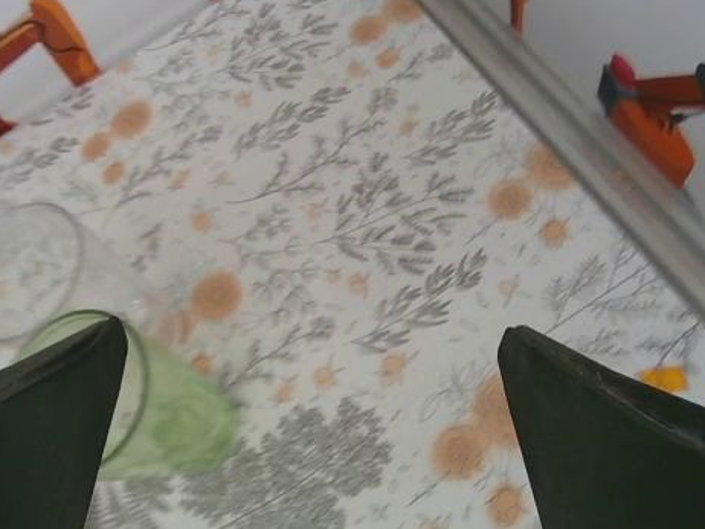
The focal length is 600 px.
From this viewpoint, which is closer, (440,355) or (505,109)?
(440,355)

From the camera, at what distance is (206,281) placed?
0.45m

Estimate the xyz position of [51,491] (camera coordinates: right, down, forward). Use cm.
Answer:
(-5.5, 4.2, 10.7)

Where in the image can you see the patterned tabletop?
[406,201]

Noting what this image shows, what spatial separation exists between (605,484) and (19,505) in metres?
0.10

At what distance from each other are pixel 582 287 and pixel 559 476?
0.29 metres

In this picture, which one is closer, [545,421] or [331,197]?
[545,421]

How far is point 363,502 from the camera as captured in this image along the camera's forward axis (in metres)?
0.37

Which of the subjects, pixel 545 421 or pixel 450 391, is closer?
pixel 545 421

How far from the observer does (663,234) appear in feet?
1.32

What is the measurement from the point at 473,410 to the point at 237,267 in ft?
0.65

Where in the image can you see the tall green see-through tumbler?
(154,407)

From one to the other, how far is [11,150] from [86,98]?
0.09 meters

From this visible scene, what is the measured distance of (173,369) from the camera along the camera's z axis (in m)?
0.31

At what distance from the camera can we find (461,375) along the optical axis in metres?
0.38

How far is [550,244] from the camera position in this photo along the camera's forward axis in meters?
0.40

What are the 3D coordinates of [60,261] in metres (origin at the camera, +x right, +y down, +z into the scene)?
(-0.158, -0.002, 0.316)

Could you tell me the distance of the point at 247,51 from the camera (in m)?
0.53

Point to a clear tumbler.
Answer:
[22, 270]

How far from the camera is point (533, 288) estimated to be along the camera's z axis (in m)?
0.40
